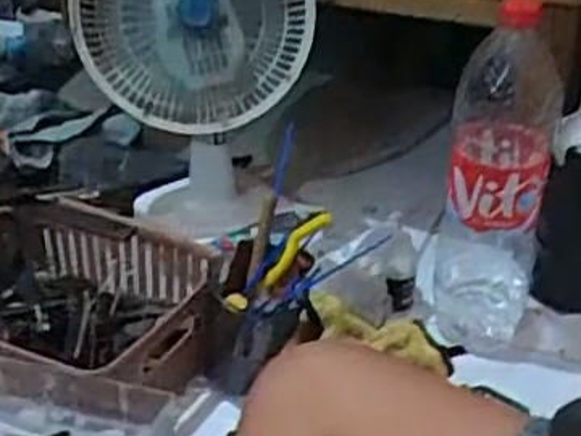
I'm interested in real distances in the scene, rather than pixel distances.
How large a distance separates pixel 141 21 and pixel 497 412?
42.5cm

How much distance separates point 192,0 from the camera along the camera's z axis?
76.3 cm

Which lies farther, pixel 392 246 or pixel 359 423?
pixel 392 246

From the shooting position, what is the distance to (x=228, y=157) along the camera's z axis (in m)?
1.048

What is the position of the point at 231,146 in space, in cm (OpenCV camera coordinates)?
(-6.3, -7.6, 101.6)

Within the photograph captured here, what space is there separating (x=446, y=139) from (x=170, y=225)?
44.1cm

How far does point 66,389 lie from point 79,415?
24mm

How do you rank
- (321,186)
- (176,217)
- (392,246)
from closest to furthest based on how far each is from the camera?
(392,246) < (176,217) < (321,186)

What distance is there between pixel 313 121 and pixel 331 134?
60 mm

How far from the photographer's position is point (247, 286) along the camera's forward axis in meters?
0.789

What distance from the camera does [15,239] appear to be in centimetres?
89.5

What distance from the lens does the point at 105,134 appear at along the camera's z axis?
1052mm

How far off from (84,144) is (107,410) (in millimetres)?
403

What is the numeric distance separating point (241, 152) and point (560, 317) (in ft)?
1.252

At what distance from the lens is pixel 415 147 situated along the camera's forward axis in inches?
47.81

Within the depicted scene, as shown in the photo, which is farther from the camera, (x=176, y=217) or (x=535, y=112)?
(x=176, y=217)

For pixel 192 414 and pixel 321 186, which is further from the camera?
pixel 321 186

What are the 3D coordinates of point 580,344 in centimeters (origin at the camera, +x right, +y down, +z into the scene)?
(27.9, 12.2, 90.7)

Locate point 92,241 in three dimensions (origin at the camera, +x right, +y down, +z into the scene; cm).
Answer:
(-17.9, 2.1, 86.3)

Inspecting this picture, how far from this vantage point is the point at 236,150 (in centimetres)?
103.6

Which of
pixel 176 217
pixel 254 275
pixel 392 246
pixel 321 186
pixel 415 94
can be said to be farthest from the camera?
pixel 415 94

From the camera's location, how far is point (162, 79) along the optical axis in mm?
862

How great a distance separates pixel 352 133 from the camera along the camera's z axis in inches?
46.29
